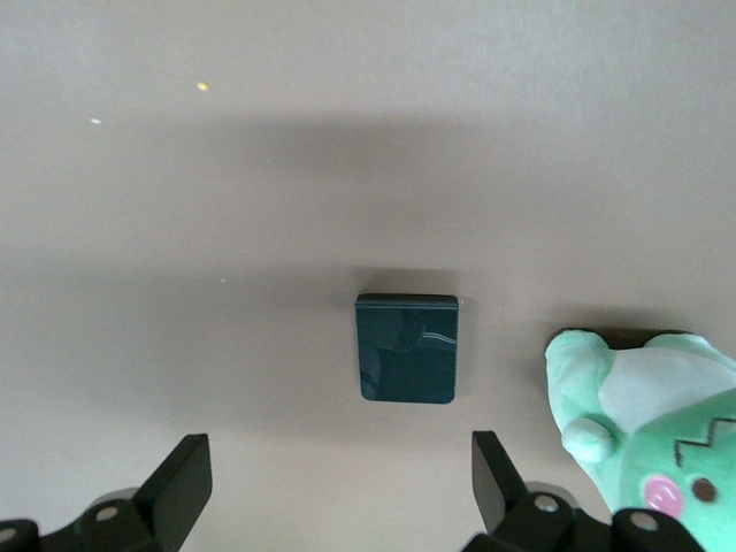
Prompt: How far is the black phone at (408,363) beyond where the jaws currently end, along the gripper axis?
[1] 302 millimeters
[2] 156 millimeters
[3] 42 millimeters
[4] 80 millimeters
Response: [2]

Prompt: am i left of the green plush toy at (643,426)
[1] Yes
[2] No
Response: [1]

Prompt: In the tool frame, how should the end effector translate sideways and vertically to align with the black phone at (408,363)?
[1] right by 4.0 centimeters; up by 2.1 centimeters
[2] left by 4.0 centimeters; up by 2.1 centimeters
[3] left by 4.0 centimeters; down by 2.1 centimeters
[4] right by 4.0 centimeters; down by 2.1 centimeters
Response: [4]

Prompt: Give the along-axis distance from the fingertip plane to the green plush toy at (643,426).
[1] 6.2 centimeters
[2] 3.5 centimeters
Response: [2]

